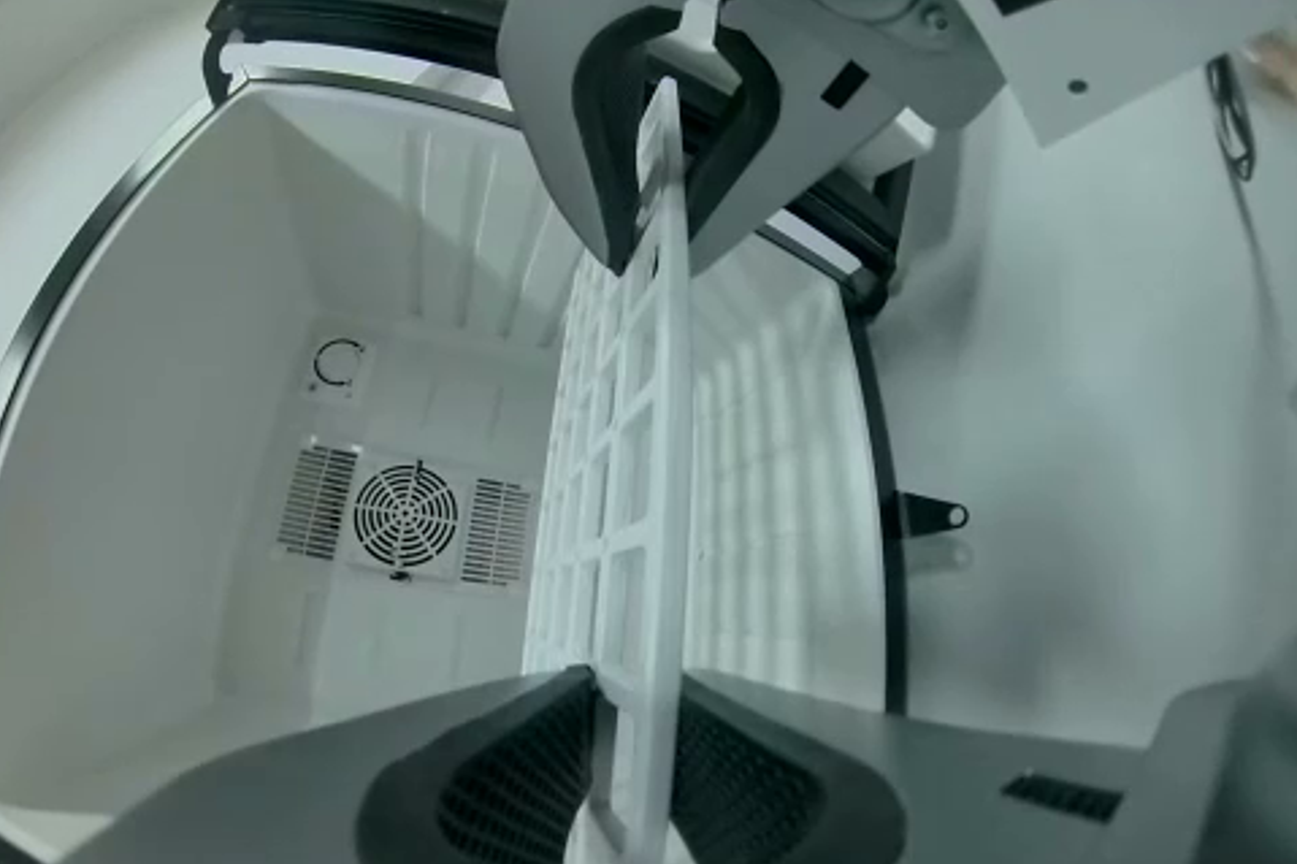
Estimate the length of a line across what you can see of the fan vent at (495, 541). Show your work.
Actual size: about 8.4 cm
Edges: (491, 582), (502, 483)
Size in the image = sqrt((502 - 491)^2 + (582 - 483)^2) = 100 px
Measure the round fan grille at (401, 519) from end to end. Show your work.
Actual size: about 8.1 cm
Edges: (368, 553), (441, 480)
Size in the image = sqrt((441 - 368)^2 + (553 - 480)^2) = 103 px
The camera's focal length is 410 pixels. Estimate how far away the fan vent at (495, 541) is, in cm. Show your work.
Distance = focal length * actual size / size in the image = 410 * 8.4 / 100 = 34.4 cm
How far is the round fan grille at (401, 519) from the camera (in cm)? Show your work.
Distance = focal length * actual size / size in the image = 410 * 8.1 / 103 = 32.2 cm
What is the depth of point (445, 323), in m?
0.339
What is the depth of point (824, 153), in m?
0.073
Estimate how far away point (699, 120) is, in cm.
17.9
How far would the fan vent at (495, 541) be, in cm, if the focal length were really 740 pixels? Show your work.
Distance = focal length * actual size / size in the image = 740 * 8.4 / 100 = 62.2 cm
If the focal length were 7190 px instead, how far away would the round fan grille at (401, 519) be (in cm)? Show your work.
Distance = focal length * actual size / size in the image = 7190 * 8.1 / 103 = 565.4 cm
